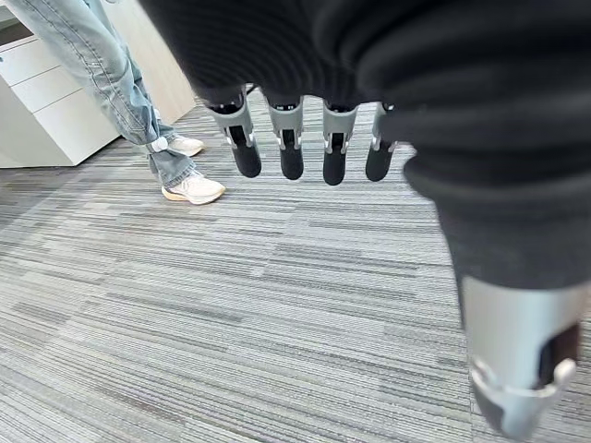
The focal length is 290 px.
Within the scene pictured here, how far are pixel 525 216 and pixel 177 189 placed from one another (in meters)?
0.920

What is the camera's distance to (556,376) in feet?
0.226

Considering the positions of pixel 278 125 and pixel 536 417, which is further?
pixel 278 125

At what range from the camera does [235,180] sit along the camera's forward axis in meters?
0.892

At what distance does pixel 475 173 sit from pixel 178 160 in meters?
0.917

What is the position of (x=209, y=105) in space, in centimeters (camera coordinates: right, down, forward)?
(-3.5, -5.1, 11.1)

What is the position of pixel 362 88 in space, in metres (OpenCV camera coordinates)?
(0.014, -0.034, 0.066)

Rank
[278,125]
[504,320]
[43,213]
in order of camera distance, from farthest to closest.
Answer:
[43,213] → [278,125] → [504,320]

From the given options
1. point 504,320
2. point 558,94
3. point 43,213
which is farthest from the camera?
point 43,213

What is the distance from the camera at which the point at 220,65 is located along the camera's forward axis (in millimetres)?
79

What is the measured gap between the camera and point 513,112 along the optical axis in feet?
0.153

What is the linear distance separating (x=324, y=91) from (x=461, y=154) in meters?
0.049

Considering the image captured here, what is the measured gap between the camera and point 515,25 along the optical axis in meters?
0.041

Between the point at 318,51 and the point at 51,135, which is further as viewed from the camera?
the point at 51,135

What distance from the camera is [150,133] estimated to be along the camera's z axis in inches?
31.53

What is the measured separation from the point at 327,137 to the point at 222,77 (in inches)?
3.26

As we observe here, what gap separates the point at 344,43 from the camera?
0.060 meters

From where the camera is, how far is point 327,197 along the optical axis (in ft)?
2.569

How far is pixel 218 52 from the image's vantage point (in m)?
0.074

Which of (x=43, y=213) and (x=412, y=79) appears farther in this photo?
(x=43, y=213)

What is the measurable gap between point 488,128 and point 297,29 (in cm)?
4.7

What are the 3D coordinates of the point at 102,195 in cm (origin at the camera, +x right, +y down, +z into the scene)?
(-64.3, -14.1, 93.7)
